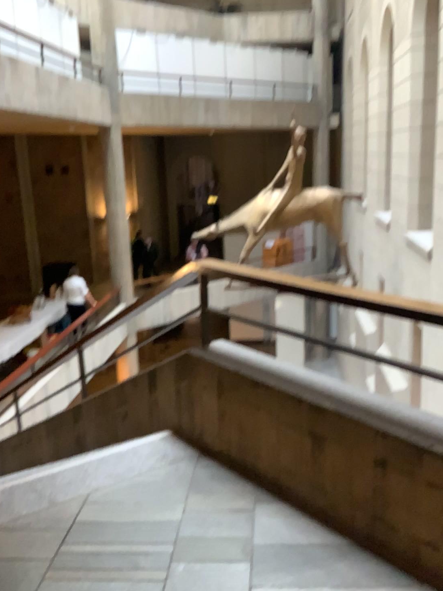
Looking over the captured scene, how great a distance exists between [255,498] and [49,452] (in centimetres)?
111

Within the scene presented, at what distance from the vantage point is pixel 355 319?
8.30 feet

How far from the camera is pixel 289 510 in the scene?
8.65 feet

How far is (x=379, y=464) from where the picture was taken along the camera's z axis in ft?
7.87

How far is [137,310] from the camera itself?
3979 millimetres

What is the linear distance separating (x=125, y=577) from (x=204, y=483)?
69cm

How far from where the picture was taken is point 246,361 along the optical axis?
3.03 metres

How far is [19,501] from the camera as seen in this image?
2.80 m

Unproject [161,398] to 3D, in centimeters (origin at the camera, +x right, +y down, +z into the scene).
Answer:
(-35, 60, 378)

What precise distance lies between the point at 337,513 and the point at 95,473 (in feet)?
3.70

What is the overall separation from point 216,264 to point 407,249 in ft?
3.85

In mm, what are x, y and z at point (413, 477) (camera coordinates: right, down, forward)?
(675, 639, 2273)

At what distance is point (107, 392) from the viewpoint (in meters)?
4.41

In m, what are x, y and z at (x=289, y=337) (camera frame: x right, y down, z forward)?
(0.31, 0.19, 2.95)

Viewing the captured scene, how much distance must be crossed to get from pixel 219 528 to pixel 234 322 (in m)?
1.06

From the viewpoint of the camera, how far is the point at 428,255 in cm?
223

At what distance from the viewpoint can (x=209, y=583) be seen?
87.0 inches
